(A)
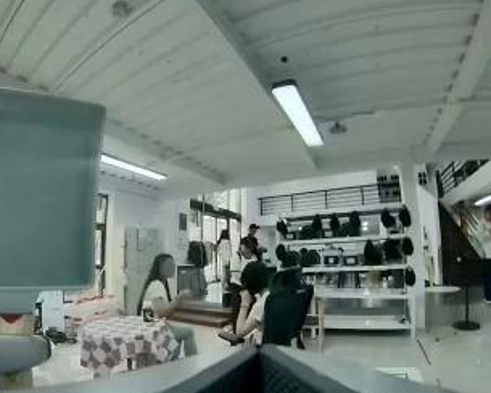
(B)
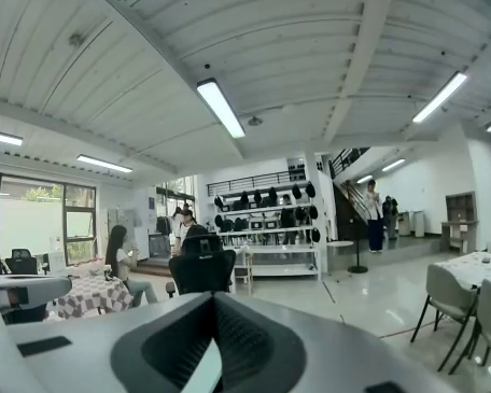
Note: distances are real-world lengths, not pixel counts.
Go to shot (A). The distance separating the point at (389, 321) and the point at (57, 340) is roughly 5.04 m.
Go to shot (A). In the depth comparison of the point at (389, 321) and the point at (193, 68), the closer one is the point at (193, 68).
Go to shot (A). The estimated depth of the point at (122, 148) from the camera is 3.59 m.
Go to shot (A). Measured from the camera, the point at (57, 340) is 2.76 m away.
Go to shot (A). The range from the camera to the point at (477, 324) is 2.36 m.
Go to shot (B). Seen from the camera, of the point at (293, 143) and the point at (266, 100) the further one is the point at (293, 143).
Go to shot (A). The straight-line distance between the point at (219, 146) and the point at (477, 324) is 4.84 m.
